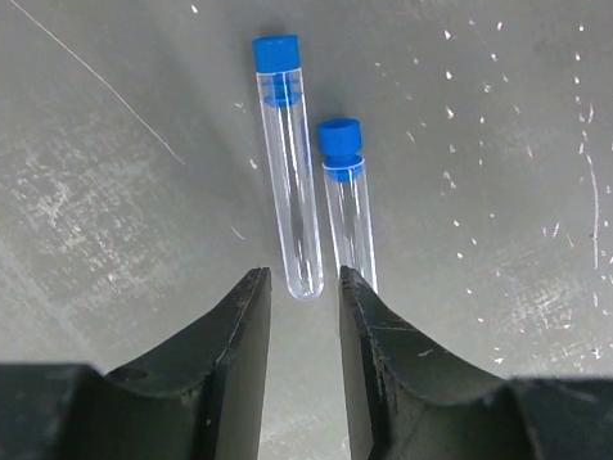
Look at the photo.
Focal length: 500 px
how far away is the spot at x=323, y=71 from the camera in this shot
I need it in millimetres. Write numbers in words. One hundred forty-nine millimetres.
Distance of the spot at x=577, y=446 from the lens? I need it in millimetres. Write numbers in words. Thirty-one millimetres.
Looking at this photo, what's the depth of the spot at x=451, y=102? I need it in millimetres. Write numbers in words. One hundred fifty-six millimetres.
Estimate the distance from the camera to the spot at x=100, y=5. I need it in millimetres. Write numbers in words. One hundred thirty-six millimetres.
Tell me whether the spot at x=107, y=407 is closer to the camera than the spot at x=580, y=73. Yes.
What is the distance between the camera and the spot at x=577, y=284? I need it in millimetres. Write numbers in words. One hundred eighty-nine millimetres.
